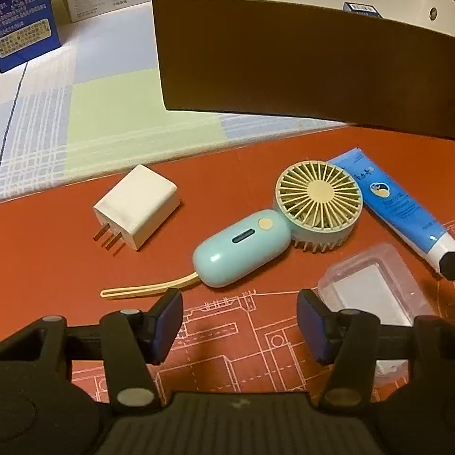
Question: Range to the white charger?
(A) 52 cm
(B) 24 cm
Answer: B

Question: The white charger width?
(A) 6 cm
(B) 9 cm
Answer: A

Question: Which sits in front relative to the camera, the brown box or the mint handheld fan?
(A) the brown box
(B) the mint handheld fan
Answer: B

